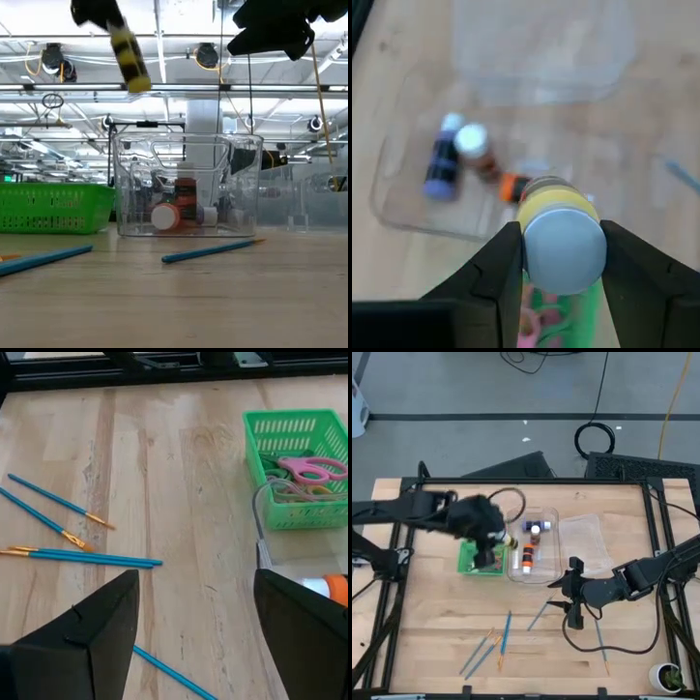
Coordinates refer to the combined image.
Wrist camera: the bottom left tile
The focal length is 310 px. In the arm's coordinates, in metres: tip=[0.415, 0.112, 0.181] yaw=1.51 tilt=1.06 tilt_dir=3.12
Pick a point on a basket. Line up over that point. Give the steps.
Basket: pixel (291, 422)
Where the gripper would land: (195, 697)
Offset right in the picture ≈ 0.137 m
Offset up in the picture ≈ 0.293 m
Picture right, in the arm's axes = (cos(yaw), sin(yaw)) = (cos(1.51), sin(1.51)) = (0.061, 0.998)
Picture up, in the arm's axes = (-sin(yaw), cos(yaw)) = (-0.998, 0.061)
Move = offset right × picture right + offset up × picture up = 0.137 × (0.061, 0.998) + 0.293 × (-0.998, 0.061) = (-0.284, 0.155) m
Goal = tip + move = (0.415, 0.112) + (-0.284, 0.155) = (0.131, 0.267) m
Distance to move = √((-0.284)² + 0.155²) = 0.324 m
Lined up already (within 0.02 m)? 0.324 ≥ 0.02, so no
